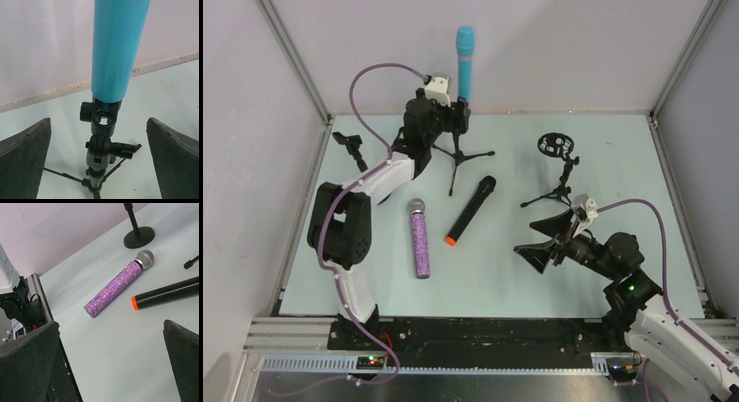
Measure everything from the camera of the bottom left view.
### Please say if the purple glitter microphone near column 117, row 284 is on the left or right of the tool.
Right, no doubt.

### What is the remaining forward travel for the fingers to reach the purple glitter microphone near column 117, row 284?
Still 9.7 in.

